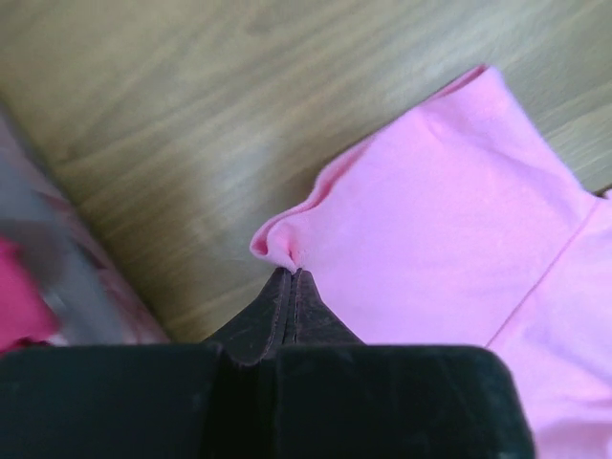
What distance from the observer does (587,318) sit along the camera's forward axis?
21.8 cm

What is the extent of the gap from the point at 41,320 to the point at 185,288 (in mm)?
101

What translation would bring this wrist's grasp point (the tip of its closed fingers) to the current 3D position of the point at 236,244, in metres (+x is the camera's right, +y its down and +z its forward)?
(-0.036, -0.011, 0.067)

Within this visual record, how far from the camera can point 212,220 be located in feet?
0.698

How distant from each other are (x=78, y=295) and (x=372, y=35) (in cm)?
17.8

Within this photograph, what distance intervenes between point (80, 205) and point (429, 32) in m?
0.210

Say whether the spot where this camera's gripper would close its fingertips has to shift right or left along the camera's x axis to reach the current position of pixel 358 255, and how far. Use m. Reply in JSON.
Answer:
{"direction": "right", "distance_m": 0.034}

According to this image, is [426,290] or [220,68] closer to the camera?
[220,68]

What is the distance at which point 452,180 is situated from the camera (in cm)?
20.5

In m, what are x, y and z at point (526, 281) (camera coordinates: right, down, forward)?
(0.127, 0.027, 0.217)

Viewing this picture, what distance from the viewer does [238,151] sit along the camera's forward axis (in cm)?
20.4

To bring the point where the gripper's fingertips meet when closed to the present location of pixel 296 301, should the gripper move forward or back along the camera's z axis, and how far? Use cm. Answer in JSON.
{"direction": "back", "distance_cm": 4.4}

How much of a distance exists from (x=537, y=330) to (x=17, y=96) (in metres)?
0.317

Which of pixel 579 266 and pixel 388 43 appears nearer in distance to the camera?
pixel 388 43

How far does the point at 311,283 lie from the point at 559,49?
188mm

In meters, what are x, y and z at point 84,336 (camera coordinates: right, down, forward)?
(-0.079, 0.036, 0.131)

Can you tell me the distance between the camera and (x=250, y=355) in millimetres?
67

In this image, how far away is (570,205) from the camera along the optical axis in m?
0.210

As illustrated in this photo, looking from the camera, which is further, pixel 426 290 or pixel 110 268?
pixel 426 290

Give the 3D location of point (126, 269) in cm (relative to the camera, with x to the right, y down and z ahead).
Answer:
(-10.7, 2.0, 21.8)

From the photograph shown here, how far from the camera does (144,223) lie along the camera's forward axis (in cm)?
21.2

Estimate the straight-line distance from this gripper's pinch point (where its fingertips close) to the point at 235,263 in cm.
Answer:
7.9

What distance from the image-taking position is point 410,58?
19.4 cm

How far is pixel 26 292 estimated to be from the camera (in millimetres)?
115

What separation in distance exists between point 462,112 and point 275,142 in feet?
0.328
